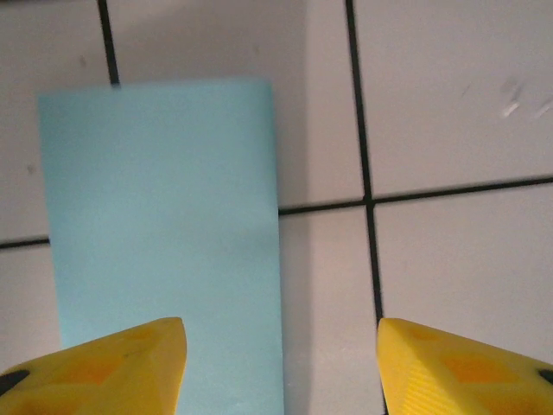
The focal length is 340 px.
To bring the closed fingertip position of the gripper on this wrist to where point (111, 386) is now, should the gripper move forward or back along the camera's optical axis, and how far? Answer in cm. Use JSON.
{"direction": "back", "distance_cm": 3.4}

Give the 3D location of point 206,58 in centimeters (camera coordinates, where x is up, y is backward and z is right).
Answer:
(6.2, -14.1, -2.8)

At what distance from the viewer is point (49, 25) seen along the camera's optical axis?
0.458ft

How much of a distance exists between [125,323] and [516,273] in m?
0.175

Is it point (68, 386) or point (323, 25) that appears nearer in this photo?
point (68, 386)

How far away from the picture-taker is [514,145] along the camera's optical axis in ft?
0.471

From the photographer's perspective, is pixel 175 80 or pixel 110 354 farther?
pixel 175 80

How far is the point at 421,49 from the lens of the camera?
140 millimetres

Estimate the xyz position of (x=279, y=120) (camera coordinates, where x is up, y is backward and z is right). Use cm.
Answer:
(3.7, -14.3, 0.2)

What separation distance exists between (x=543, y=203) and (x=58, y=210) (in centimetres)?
21.0

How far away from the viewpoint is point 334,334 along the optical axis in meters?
0.152

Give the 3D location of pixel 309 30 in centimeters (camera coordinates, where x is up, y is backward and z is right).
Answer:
(7.3, -13.9, 1.4)

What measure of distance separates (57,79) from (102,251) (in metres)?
0.075

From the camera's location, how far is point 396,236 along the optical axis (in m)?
0.148

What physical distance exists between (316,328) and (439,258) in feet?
0.204

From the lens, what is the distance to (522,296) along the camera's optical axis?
0.150 metres

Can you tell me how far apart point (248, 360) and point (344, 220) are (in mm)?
76

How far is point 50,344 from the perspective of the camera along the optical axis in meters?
0.154

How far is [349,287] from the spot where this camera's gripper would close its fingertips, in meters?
0.065

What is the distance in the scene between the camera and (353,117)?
143 millimetres

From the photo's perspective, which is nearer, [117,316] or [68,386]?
[68,386]

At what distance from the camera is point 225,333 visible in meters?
0.153

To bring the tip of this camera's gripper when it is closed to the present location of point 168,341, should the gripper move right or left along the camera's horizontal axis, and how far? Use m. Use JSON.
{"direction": "left", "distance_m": 0.027}

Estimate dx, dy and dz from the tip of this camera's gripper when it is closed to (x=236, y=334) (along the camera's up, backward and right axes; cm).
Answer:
(-2.2, -5.9, -1.9)

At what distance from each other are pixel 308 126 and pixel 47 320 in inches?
5.69
